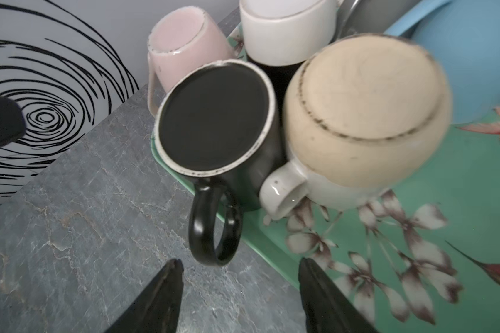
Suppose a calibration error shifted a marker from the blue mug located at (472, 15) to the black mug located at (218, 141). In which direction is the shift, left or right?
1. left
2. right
1
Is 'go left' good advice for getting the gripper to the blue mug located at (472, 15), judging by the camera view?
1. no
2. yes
1
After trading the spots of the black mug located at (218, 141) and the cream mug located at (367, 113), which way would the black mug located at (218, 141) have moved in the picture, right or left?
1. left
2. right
2
